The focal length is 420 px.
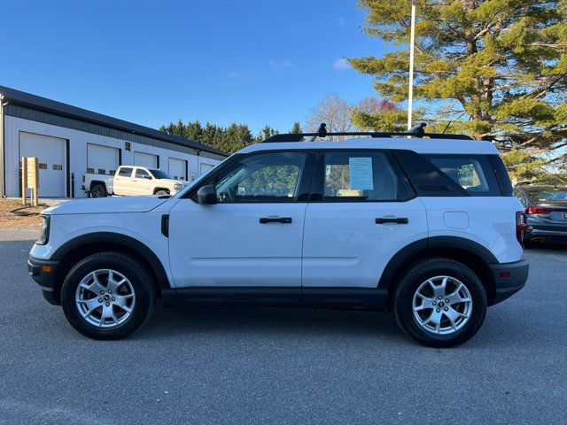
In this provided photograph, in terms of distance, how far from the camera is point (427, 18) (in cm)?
1966

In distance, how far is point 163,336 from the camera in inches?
161

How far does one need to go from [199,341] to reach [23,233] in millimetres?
9480

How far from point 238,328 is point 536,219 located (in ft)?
24.9

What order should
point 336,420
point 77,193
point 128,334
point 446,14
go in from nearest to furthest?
point 336,420 → point 128,334 → point 446,14 → point 77,193

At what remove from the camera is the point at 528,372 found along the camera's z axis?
341 centimetres

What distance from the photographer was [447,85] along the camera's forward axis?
1792cm

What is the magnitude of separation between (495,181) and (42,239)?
4.31 meters

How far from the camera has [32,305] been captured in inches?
194

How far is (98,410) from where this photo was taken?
2.78 metres

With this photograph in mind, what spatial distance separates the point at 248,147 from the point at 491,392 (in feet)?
9.53

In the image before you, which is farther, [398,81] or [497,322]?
[398,81]

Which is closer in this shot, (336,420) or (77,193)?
(336,420)

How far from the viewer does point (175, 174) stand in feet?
113

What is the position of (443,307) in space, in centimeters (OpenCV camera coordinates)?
(147, 87, 386)

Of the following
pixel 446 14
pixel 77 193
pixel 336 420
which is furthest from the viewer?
pixel 77 193

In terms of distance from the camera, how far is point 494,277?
3854 millimetres

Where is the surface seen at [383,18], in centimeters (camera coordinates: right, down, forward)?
(491, -958, 2070)

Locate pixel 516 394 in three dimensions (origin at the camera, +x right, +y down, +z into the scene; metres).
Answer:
(1.69, 1.32, 3.04)

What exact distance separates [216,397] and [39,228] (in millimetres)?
11496

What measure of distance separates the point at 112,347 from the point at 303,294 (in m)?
1.79

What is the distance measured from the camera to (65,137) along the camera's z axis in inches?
877
